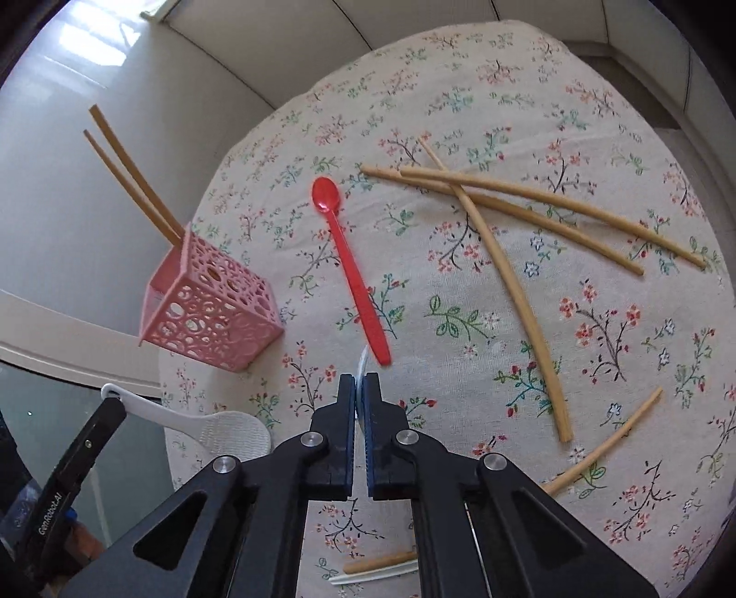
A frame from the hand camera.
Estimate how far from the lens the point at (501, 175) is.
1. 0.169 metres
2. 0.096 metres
1. 0.169 metres

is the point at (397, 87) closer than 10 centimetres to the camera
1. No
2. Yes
1. No

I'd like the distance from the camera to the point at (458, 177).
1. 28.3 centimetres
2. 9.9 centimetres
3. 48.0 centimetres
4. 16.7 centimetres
4. 16.7 centimetres

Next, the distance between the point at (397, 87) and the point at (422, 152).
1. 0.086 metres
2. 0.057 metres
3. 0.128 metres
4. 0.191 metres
3. 0.128 metres

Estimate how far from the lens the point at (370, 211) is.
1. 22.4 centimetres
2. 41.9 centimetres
1. 22.4 centimetres

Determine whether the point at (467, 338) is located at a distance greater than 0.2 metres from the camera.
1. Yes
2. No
2. No

